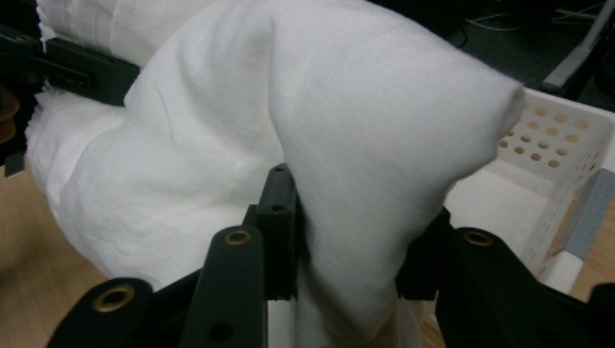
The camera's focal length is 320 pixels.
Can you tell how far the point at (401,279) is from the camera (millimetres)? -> Approximately 82 mm.
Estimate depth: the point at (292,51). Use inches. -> Approximately 3.0 in.
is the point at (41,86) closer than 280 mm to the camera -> Yes.
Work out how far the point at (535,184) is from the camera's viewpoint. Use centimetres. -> Approximately 30.1 cm.
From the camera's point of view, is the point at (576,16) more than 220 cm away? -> No.
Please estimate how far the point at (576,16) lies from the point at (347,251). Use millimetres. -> Approximately 2031 mm.
